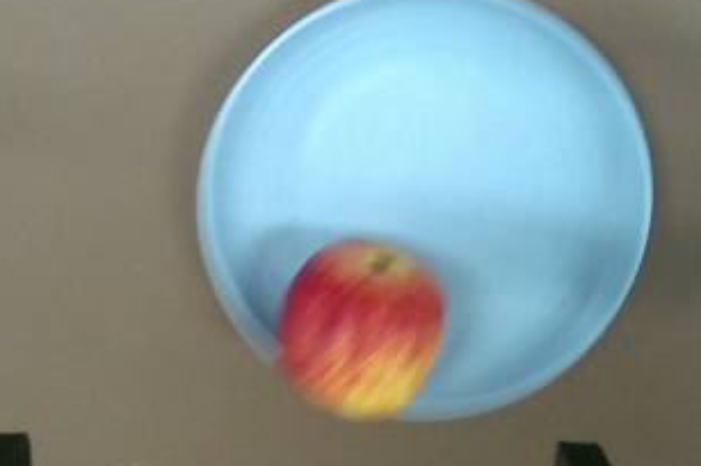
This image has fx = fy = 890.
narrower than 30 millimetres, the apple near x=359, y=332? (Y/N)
N.
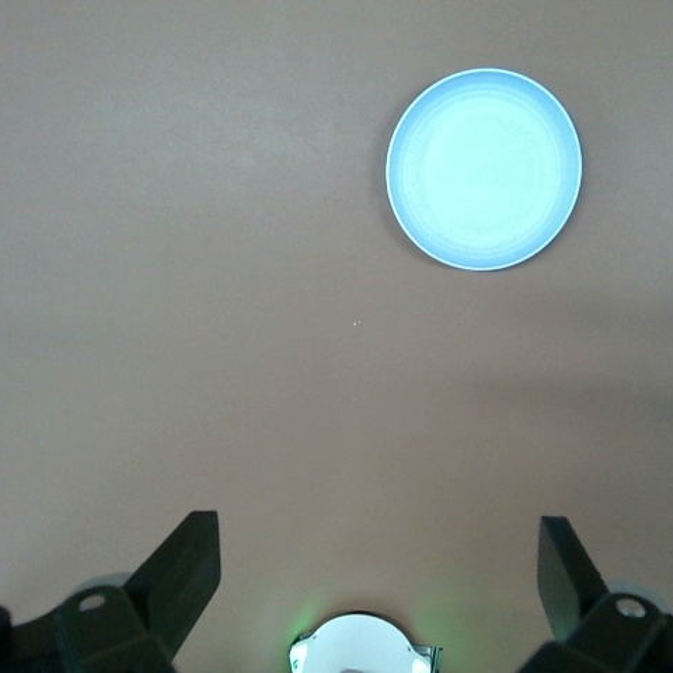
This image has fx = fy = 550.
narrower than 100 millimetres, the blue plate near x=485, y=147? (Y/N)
N.
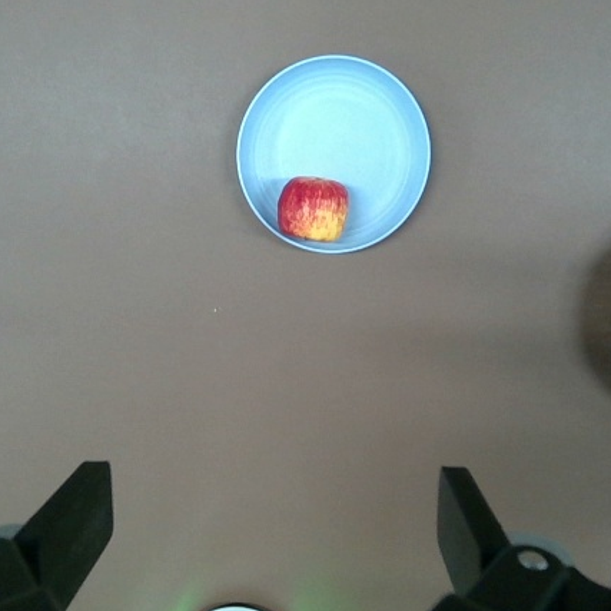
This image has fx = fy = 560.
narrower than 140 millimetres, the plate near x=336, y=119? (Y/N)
N.
